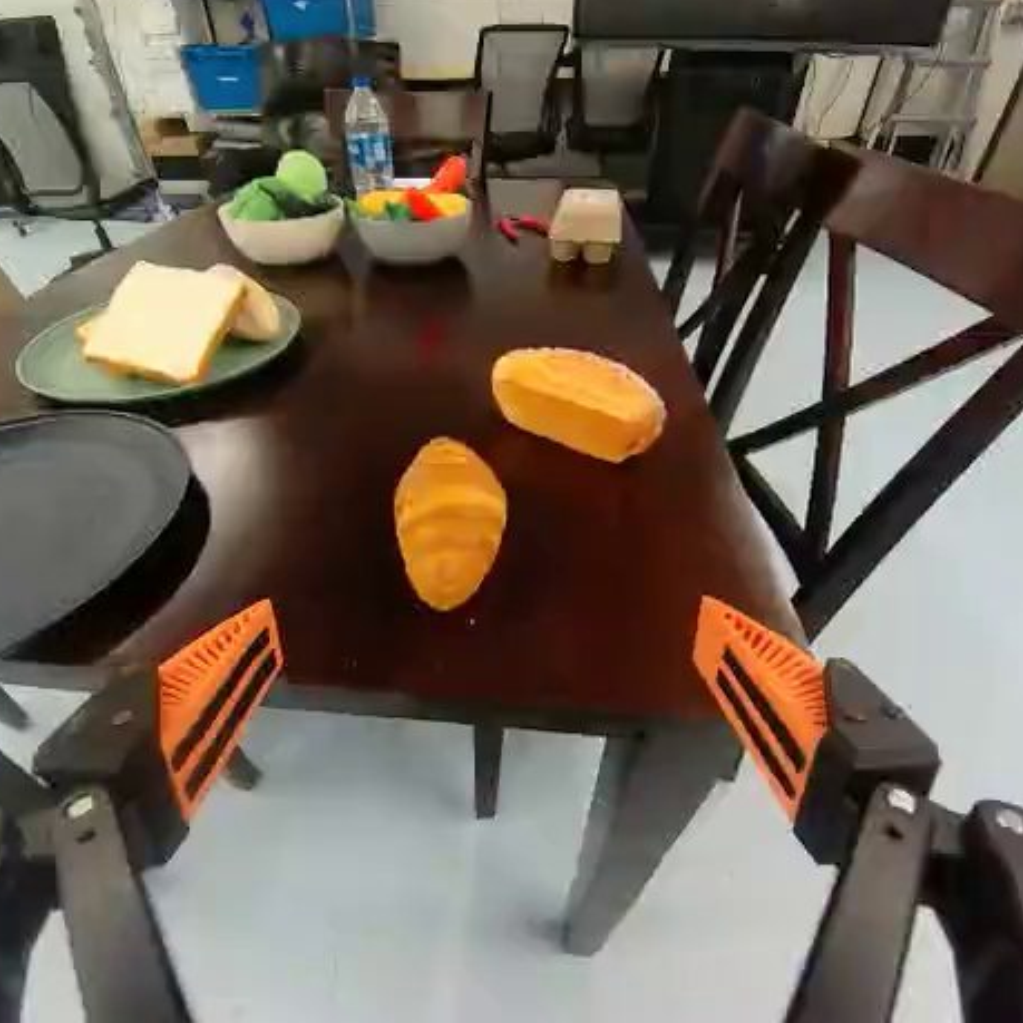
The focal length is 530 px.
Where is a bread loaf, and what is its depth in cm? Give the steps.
Location: (580, 402)
Edge pixels: (493, 365), (660, 432)
Apparent span = √((660 − 493)² + (432 − 365)²) = 180 px
Actual span ≈ 13.4 cm
Distance from the camera = focal length × actual span ÷ apparent span = 530 × 13.4 ÷ 180 = 39.5 cm
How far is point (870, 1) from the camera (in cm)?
236.8
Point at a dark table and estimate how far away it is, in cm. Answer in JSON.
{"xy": [330, 453], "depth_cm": 40.5}
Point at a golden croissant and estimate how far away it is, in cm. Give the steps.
Location: (451, 522)
Edge pixels: (393, 508), (499, 543)
Apparent span = √((499 − 393)² + (543 − 508)²) = 112 px
Actual span ≈ 6.4 cm
Distance from the camera = focal length × actual span ÷ apparent span = 530 × 6.4 ÷ 112 = 30.3 cm
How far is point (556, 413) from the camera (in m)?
0.391
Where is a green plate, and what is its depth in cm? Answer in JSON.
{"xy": [63, 362], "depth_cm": 50.3}
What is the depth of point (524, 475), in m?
0.384
